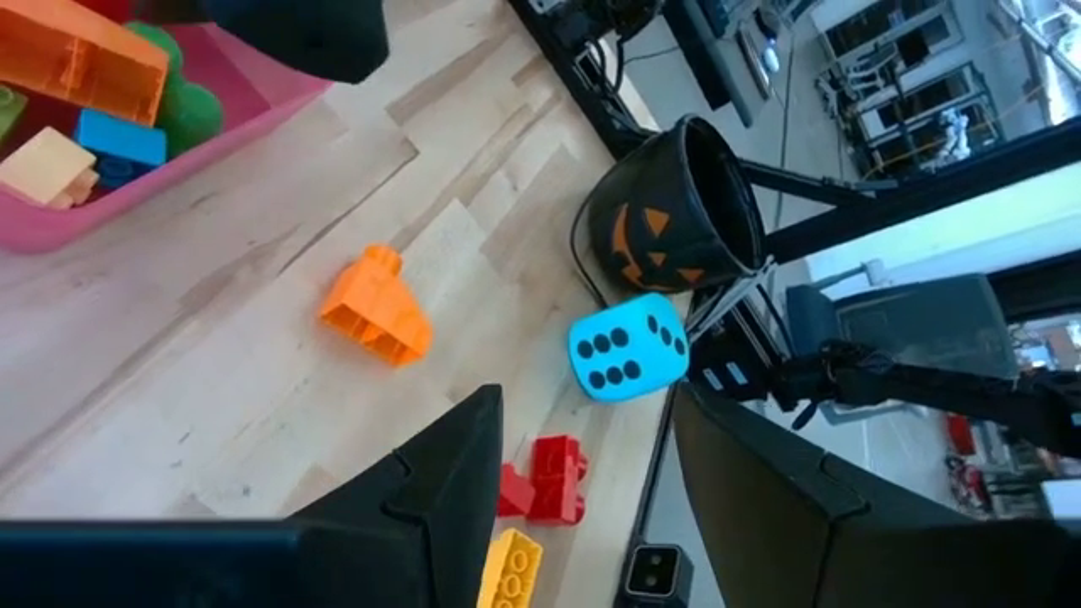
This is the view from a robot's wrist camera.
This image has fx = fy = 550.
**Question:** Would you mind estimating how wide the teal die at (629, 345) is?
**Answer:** 7.9 cm.

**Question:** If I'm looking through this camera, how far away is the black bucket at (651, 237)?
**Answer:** 52.3 cm.

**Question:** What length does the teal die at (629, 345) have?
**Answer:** 11.1 cm.

